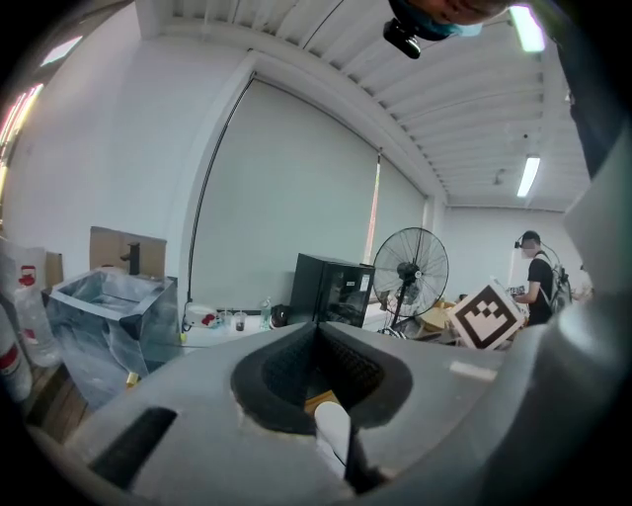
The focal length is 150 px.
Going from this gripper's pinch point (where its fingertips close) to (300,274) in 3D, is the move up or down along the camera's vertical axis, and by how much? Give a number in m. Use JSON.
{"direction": "down", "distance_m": 0.121}

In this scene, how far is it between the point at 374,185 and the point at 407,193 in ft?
3.218

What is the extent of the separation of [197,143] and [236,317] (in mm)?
1259

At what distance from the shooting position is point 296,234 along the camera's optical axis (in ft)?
4.342

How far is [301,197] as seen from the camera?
130.5cm

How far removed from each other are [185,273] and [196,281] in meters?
0.128

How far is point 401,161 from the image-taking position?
77.22 inches

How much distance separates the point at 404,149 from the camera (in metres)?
1.775

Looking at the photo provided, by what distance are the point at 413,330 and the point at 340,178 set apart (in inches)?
103.32

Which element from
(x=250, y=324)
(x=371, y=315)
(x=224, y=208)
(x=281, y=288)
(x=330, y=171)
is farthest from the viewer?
(x=371, y=315)

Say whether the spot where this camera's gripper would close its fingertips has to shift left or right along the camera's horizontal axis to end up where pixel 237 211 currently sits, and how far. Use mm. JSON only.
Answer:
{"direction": "left", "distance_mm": 614}

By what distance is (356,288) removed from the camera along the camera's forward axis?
0.882 metres

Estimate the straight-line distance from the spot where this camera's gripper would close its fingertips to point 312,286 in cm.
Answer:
76.0

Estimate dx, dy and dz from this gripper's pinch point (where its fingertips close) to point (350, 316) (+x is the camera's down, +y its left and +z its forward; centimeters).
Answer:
(38.0, -20.7, 78.4)

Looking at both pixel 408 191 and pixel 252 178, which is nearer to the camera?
pixel 252 178

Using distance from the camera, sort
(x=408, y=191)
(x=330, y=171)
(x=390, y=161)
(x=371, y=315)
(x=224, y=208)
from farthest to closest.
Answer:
(x=408, y=191) → (x=390, y=161) → (x=371, y=315) → (x=330, y=171) → (x=224, y=208)

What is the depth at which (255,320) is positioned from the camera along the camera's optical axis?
1.157m

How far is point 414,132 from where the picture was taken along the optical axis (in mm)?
1637

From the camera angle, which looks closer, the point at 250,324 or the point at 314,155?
the point at 250,324

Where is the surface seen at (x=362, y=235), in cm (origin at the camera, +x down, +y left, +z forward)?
(-16.6, -56.8, 177.0)

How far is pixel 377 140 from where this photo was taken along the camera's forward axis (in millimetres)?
1671

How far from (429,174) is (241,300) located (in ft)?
11.547

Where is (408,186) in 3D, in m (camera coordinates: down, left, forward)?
(-1.135, -1.653, 2.318)

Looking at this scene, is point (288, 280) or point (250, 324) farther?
point (288, 280)

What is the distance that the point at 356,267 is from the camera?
860 millimetres

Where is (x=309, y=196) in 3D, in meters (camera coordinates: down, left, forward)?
(-0.497, 0.064, 1.344)

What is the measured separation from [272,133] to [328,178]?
67.9 cm
